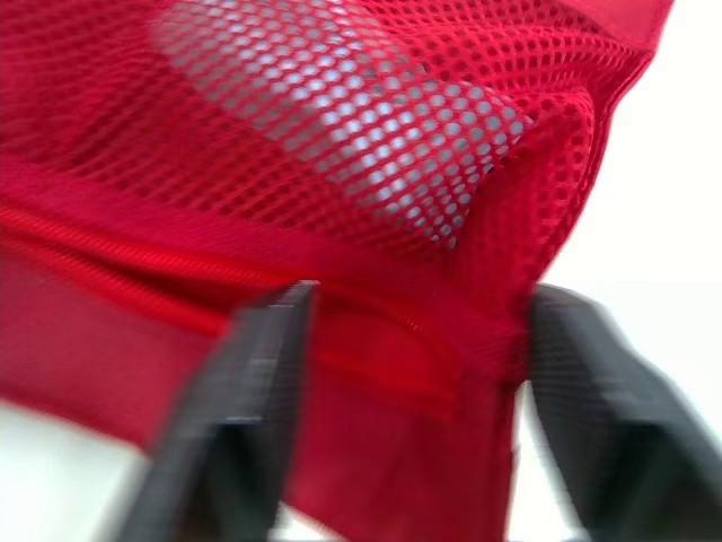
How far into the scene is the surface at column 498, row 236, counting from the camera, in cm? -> That's 10 centimeters.
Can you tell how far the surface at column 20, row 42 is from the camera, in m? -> It's 0.11 meters away.
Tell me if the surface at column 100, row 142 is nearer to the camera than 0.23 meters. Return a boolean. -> True
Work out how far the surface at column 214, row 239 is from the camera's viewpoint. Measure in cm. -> Roughly 11 centimeters.
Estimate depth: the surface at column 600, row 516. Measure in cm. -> The depth is 7 centimeters.
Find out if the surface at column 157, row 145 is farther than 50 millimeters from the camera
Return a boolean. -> True
